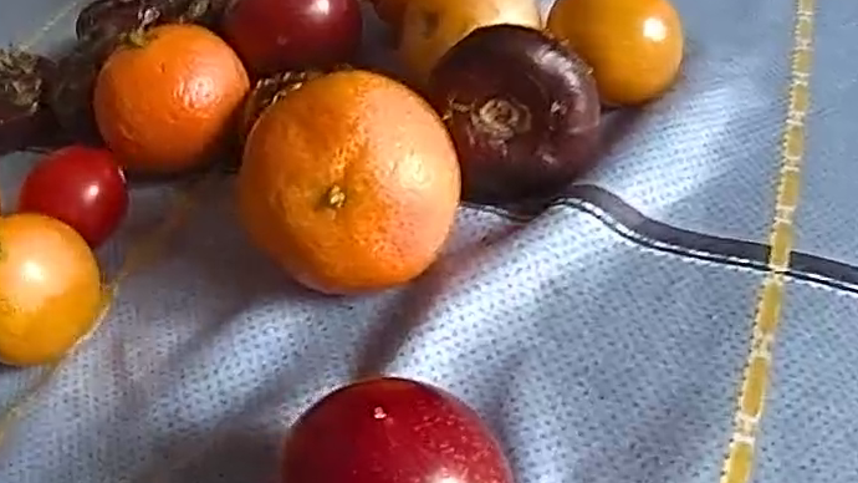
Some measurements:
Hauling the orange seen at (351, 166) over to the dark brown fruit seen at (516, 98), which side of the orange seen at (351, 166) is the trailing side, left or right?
left
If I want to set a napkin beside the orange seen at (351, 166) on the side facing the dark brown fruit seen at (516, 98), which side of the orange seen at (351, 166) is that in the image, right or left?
right
